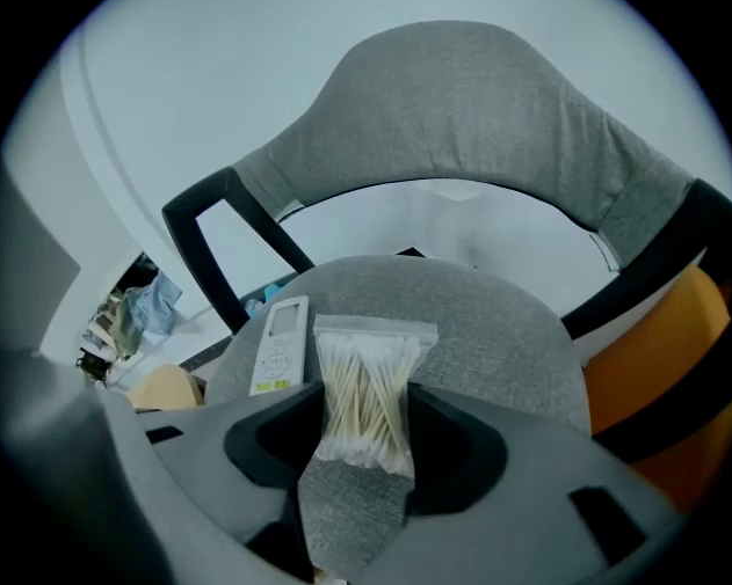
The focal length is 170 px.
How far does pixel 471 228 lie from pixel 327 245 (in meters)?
0.514

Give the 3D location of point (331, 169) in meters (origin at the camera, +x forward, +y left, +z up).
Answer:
(0.245, 0.055, 0.194)

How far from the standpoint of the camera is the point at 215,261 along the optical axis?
0.642ft

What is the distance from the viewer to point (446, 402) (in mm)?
66

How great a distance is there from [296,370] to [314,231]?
1.801 ft

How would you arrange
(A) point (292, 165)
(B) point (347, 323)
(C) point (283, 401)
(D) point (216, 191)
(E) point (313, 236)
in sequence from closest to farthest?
(C) point (283, 401) < (B) point (347, 323) < (D) point (216, 191) < (A) point (292, 165) < (E) point (313, 236)

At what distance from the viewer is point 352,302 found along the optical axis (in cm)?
21.3

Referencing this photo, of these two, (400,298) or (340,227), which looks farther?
(340,227)

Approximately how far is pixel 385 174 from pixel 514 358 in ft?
0.988

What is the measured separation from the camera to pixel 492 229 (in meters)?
0.488

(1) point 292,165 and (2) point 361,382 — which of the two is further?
(1) point 292,165

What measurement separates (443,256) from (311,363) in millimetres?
645

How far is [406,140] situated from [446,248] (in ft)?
1.564

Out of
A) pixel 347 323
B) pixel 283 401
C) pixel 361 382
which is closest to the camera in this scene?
pixel 283 401

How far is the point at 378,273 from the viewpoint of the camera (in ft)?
0.807

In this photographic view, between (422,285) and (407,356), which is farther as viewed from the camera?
(422,285)

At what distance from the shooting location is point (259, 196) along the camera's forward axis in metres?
0.219

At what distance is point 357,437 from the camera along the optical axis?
0.268ft

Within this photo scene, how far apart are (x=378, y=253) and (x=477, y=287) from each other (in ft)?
1.965

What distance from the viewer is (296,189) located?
0.245 metres

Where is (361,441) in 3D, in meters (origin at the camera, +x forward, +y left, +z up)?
(0.080, 0.003, -0.083)

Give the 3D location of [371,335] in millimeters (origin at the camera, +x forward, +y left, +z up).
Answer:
(105, -4, -26)

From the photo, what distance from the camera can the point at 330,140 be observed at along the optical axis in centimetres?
21.8
